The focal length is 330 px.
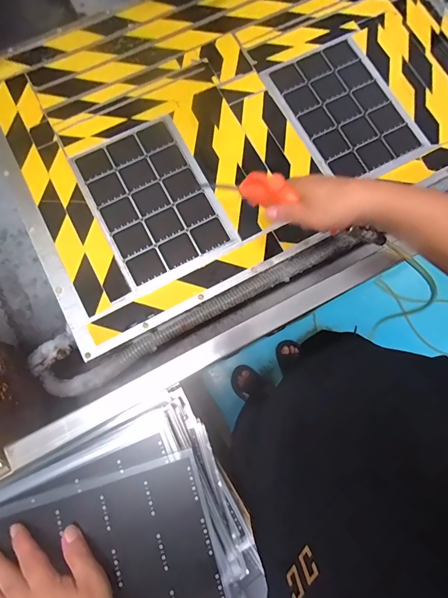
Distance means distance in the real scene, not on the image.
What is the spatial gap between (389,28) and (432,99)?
172 mm

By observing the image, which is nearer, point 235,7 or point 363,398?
point 363,398

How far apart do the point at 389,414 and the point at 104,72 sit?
2.439 ft

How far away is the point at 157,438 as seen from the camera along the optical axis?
404 mm

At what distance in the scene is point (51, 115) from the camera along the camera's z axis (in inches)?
23.54

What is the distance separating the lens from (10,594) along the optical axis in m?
0.34

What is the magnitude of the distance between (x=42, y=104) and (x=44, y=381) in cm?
48.9

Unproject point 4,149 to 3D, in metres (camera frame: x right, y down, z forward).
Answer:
(-0.382, -0.259, 0.580)

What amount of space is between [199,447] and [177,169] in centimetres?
45.0

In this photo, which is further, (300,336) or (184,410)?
(300,336)

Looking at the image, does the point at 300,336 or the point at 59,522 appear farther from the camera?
the point at 300,336

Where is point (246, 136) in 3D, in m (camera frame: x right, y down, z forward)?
(0.040, -0.289, 0.596)

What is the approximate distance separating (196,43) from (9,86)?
0.35 m

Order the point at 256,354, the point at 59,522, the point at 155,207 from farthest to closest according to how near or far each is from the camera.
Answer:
the point at 256,354 → the point at 155,207 → the point at 59,522

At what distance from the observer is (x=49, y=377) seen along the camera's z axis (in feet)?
1.76

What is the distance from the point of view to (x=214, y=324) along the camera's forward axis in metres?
0.72

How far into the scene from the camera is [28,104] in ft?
1.96

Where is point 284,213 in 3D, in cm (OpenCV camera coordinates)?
(7.6, -10.7, 41.6)

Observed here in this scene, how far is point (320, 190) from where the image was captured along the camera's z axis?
1.273 ft

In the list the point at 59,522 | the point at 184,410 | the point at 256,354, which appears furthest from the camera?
the point at 256,354

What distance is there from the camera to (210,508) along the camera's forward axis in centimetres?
41.5

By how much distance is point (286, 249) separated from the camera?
21.80 inches

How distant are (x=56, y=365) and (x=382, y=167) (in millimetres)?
648
